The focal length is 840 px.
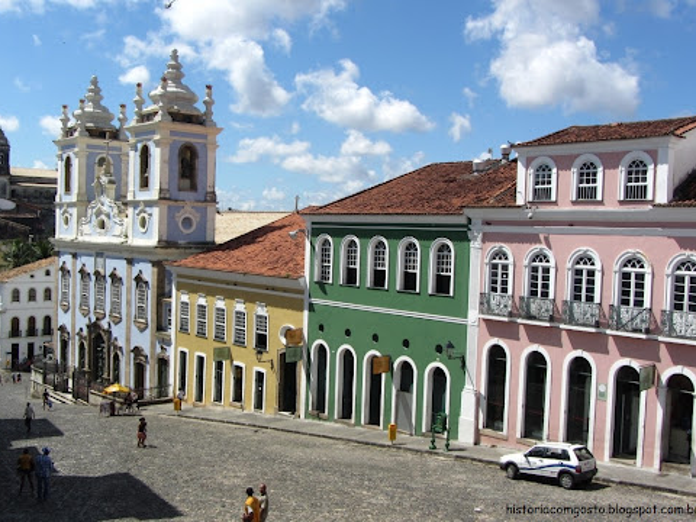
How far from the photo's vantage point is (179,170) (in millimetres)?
41347

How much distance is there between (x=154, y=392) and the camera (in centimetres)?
4033

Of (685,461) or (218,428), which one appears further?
(218,428)

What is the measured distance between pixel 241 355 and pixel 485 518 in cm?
1822

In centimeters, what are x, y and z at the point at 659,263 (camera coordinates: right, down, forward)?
(792, 6, 2144)

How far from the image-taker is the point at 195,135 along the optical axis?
137 ft

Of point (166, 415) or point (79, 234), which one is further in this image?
point (79, 234)

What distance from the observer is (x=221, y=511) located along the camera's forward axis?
18372 mm

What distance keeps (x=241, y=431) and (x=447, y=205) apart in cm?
1078

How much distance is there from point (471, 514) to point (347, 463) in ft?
18.8

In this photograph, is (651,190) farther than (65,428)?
No

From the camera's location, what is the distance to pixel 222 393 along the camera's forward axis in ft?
116

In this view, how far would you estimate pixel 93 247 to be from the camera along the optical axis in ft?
150

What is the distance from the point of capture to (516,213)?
24113mm

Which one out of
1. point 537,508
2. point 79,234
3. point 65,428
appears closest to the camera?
point 537,508

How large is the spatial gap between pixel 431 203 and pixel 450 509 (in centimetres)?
1162

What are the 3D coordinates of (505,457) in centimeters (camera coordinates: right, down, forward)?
(400, 499, 2131)

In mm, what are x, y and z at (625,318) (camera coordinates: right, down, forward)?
(7241, 1494, 21940)

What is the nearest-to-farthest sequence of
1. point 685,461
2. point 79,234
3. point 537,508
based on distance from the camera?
point 537,508, point 685,461, point 79,234

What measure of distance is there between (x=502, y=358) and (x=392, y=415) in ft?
15.7

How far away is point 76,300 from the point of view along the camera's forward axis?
47.7 metres

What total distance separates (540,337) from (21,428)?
1963 cm

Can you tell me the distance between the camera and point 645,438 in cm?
2168
